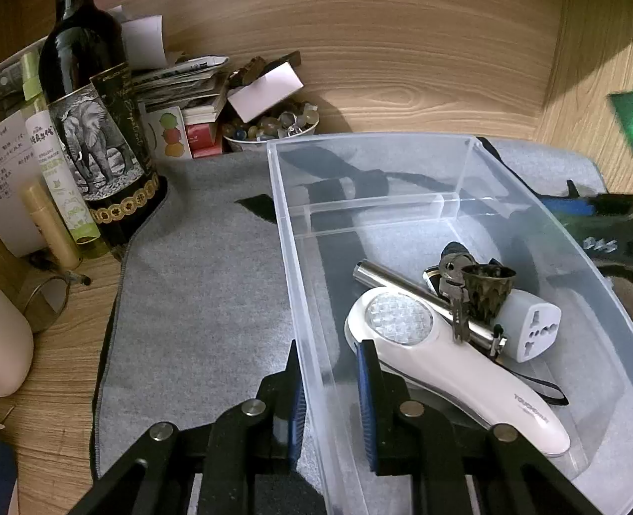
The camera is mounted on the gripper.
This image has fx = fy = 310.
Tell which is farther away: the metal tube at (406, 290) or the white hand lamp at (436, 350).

The metal tube

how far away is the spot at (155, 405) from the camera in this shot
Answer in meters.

0.146 meters

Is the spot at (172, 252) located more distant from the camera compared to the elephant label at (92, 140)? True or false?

True

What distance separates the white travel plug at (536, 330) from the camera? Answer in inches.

5.2 inches

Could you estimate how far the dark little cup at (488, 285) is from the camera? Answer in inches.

5.7 inches

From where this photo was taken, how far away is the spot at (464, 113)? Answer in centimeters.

39.8 centimeters

